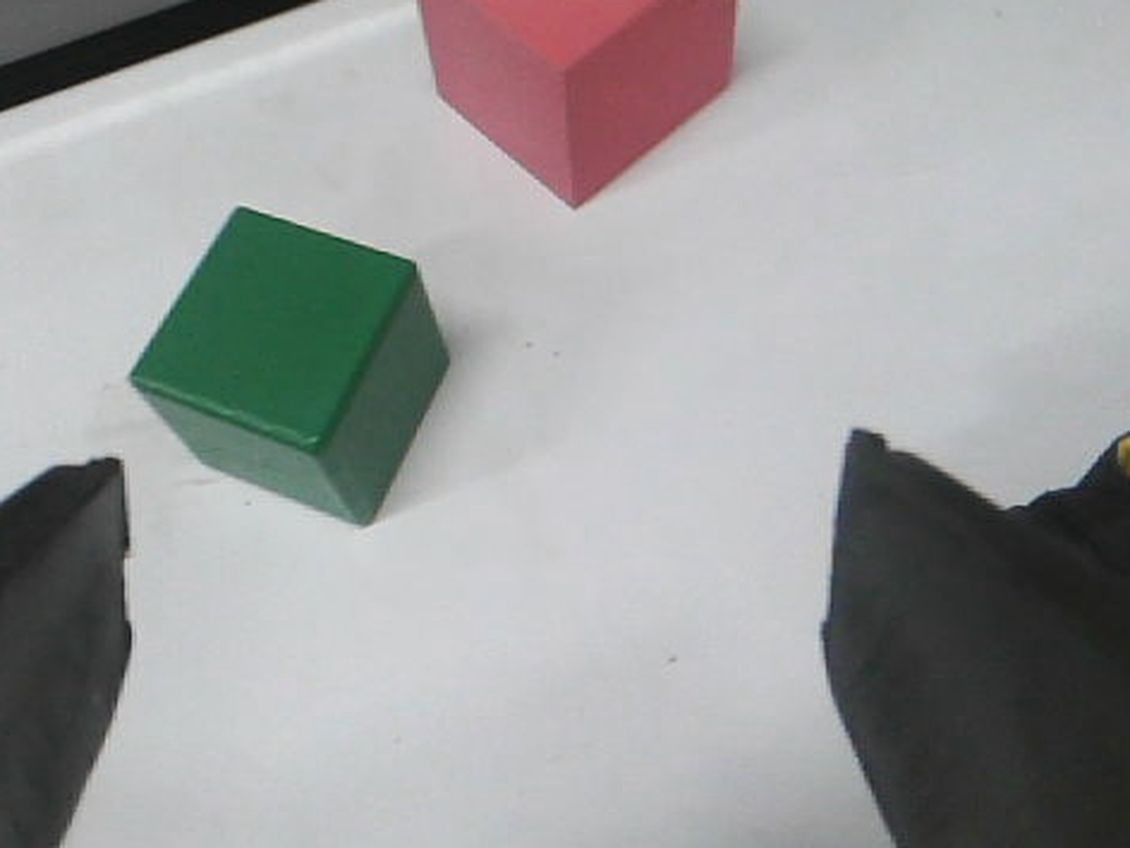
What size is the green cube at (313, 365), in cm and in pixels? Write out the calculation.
Real size: about 6.5 cm
Endpoints: (179, 302), (421, 416)
Size in the image = sqrt((421 - 179)^2 + (416 - 302)^2) = 268 px
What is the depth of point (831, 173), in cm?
31.5
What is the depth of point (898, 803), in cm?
10.0
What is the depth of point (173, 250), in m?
0.33
